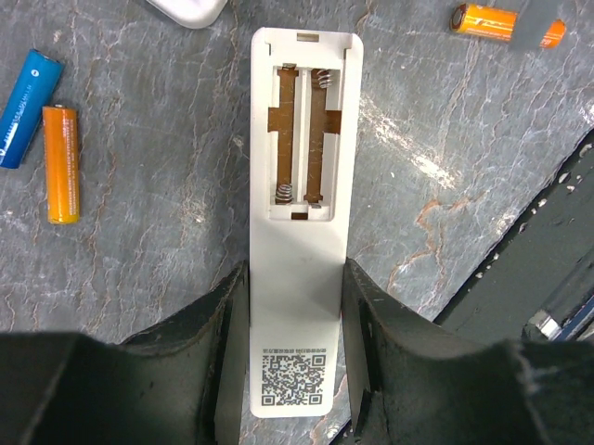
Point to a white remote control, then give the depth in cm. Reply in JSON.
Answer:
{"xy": [299, 250], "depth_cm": 13.0}

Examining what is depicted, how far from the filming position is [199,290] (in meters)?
0.159

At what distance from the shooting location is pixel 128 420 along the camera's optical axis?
0.148ft

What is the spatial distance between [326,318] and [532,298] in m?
0.113

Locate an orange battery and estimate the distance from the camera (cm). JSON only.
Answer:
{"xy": [60, 165], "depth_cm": 13.1}

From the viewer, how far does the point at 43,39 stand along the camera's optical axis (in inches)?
5.09

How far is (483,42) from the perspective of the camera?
5.81 inches

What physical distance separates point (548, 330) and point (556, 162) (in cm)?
8.7

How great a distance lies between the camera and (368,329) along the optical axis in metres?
0.086

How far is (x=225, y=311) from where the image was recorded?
0.309 ft

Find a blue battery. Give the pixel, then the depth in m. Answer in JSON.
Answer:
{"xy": [28, 107], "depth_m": 0.125}

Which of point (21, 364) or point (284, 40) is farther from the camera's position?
point (284, 40)

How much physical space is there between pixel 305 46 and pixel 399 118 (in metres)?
0.056

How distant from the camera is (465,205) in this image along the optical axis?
0.539ft

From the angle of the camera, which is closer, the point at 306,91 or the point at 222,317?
the point at 222,317

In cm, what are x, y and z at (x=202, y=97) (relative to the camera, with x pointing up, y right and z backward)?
(4.9, -3.9, -14.0)

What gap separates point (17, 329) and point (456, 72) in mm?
215

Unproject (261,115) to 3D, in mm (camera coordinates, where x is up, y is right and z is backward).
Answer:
(35, -13, -116)

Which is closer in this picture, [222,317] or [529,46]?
[222,317]

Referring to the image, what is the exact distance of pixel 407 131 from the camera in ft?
0.502
